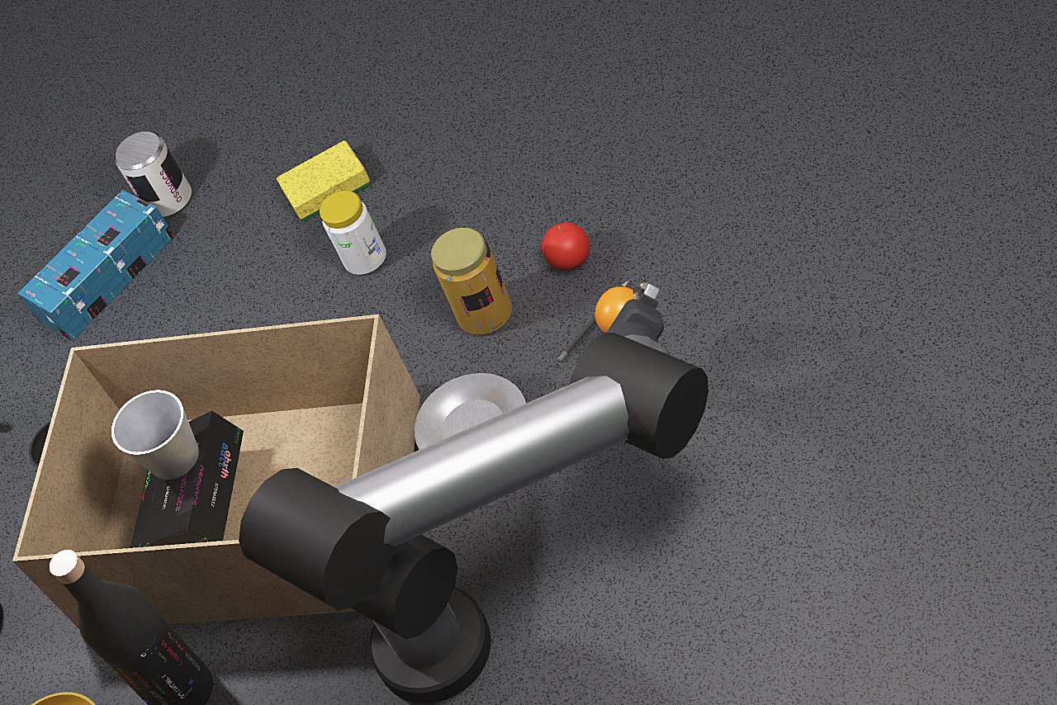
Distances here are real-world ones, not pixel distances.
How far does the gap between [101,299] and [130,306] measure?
0.04m

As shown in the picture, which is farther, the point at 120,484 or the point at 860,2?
the point at 860,2

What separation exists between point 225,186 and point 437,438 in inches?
24.01

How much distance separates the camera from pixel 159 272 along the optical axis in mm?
2299

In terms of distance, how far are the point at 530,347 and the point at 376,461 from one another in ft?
0.98

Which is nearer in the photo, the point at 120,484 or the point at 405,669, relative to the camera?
the point at 405,669

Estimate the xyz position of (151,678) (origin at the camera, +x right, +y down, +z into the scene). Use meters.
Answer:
(-0.411, 0.355, 1.775)

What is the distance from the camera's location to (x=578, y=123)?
7.472ft

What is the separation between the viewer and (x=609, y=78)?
2317mm

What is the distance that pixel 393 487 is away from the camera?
1.57 meters

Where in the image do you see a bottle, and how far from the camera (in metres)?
(134, 637), 1.719 metres

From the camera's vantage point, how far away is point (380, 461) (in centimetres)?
187.3

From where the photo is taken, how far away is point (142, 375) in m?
2.04

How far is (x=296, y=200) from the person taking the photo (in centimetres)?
227.0

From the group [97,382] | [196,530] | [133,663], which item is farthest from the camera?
[97,382]

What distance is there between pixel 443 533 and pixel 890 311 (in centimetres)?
59.8

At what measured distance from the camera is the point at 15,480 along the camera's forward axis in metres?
2.13

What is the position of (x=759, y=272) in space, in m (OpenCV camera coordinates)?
(0.290, -0.101, 2.044)
